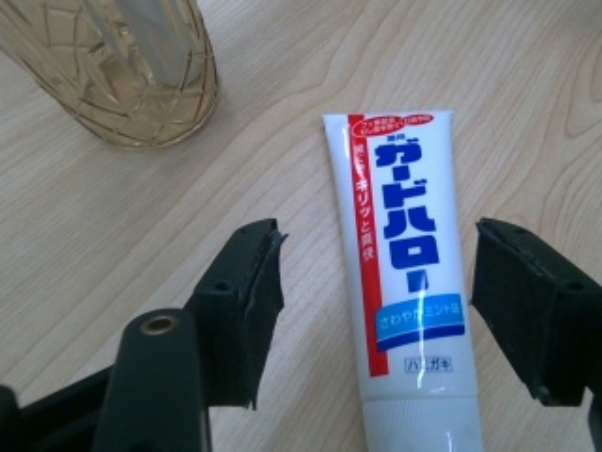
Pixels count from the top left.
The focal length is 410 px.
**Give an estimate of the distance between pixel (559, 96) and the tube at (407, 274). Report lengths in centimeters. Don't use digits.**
fourteen centimetres

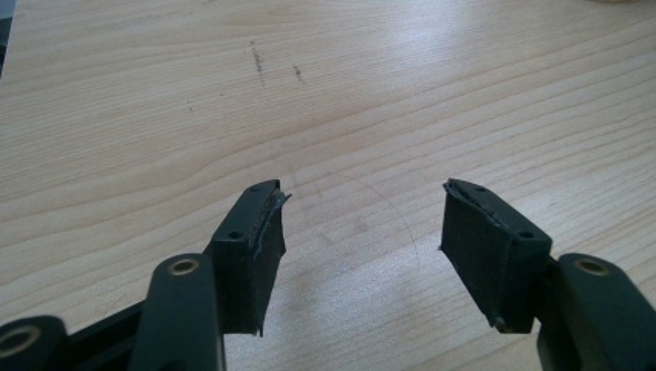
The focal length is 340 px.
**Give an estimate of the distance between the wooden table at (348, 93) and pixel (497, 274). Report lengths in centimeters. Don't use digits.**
thirteen centimetres

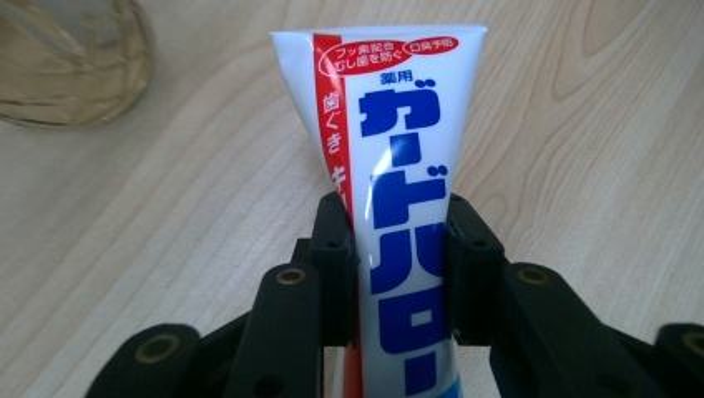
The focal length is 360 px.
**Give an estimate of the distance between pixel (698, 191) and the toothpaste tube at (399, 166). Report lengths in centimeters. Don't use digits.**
sixteen centimetres

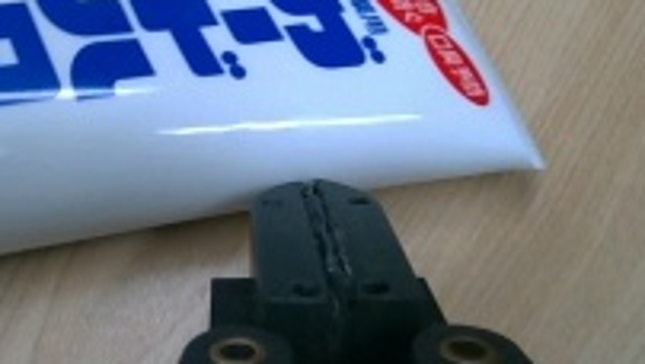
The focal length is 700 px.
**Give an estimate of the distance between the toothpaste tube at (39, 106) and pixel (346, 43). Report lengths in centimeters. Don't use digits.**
five centimetres

